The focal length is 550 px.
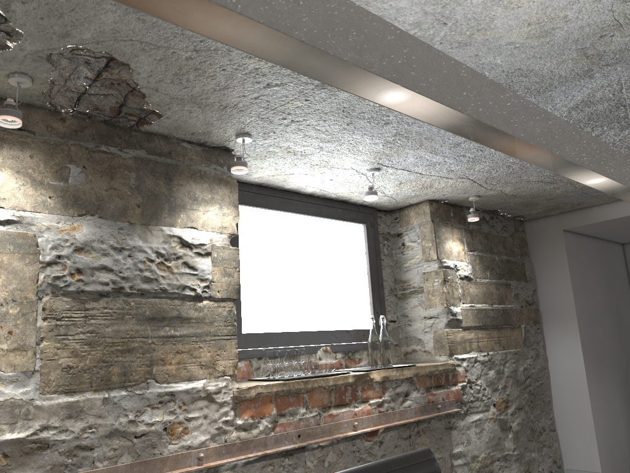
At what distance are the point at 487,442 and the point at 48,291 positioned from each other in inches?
113

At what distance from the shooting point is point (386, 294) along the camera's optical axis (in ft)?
12.3

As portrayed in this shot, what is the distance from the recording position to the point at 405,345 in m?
3.74

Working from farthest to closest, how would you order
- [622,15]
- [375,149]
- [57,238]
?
[375,149]
[57,238]
[622,15]

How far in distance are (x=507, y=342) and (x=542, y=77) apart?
2440mm

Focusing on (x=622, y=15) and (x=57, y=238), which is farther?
(x=57, y=238)

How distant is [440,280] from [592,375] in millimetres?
1656

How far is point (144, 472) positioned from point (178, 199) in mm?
1078

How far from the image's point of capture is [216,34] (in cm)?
74

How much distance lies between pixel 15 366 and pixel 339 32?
5.23 feet

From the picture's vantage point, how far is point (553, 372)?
4337 mm

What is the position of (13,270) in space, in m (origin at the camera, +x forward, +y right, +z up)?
(1.85, -1.02, -0.12)

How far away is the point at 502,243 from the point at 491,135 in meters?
3.28

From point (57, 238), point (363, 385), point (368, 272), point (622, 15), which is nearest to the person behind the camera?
point (622, 15)

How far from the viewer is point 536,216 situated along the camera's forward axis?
176 inches

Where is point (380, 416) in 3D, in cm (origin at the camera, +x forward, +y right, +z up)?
(289, 35, -95)

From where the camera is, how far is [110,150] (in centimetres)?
217

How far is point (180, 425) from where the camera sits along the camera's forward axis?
2.14 meters

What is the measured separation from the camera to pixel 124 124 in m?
2.26

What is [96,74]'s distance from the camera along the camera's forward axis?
1.87m

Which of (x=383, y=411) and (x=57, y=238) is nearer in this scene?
(x=57, y=238)

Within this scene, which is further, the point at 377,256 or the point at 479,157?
the point at 377,256

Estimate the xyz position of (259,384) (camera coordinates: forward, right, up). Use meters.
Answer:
(2.45, -0.25, -0.66)
